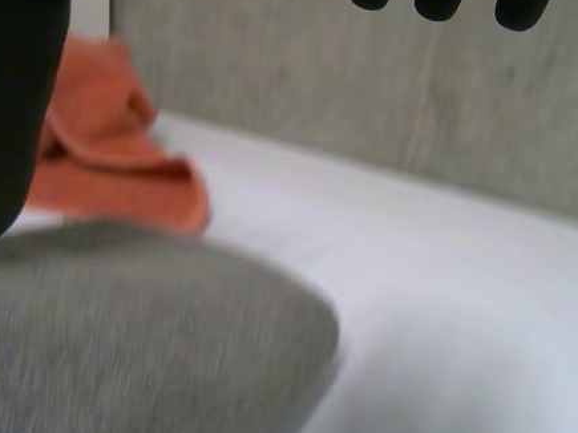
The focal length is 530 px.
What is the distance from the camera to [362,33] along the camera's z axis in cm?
67.1

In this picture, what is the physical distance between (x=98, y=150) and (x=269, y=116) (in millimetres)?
306

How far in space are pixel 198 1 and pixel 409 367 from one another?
0.680 metres

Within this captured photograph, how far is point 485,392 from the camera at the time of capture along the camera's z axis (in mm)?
292

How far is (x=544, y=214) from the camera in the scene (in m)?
0.608

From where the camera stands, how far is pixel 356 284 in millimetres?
386

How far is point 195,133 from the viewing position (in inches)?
30.60

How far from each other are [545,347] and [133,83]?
0.495m

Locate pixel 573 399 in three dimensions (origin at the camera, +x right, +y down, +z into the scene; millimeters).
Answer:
(157, 101, 296)

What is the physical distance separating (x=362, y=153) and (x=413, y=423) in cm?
49.2

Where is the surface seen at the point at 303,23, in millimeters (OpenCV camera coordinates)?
(20, -267, 711)

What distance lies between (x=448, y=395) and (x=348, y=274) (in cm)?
13.2

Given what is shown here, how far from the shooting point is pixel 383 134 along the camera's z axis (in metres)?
0.693

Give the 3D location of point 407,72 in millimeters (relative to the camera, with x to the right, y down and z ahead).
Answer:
(149, -182, 654)

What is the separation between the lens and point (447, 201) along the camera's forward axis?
61.0 cm

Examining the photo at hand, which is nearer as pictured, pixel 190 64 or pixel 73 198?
pixel 73 198

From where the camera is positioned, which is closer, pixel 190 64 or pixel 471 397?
pixel 471 397

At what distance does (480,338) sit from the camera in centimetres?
34.1

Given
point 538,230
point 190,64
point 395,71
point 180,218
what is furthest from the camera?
point 190,64

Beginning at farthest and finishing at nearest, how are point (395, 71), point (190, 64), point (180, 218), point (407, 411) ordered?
1. point (190, 64)
2. point (395, 71)
3. point (180, 218)
4. point (407, 411)

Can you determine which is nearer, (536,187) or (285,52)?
(536,187)

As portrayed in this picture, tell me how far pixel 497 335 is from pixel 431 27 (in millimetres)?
413

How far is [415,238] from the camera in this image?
48.4cm
